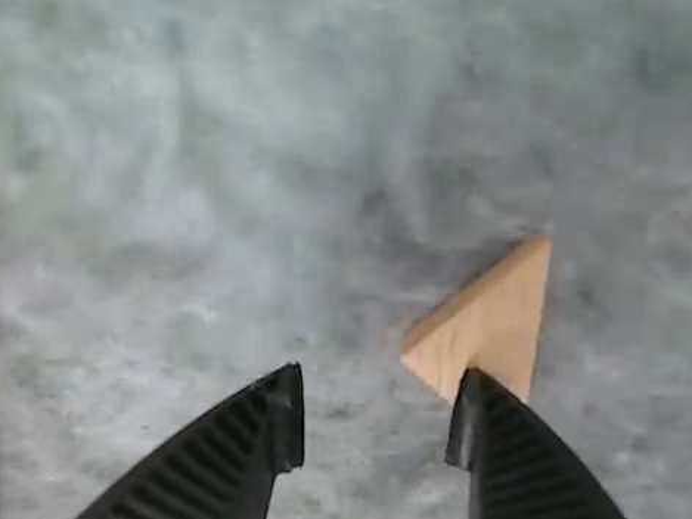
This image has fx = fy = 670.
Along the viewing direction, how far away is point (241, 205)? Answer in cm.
11.6 cm
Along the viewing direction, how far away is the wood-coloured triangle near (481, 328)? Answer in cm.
12.0 cm
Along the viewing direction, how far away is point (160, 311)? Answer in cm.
12.6 cm
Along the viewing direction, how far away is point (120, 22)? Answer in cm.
10.3 cm
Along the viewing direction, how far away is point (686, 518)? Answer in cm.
14.2 cm
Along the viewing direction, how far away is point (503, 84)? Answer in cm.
10.6 cm
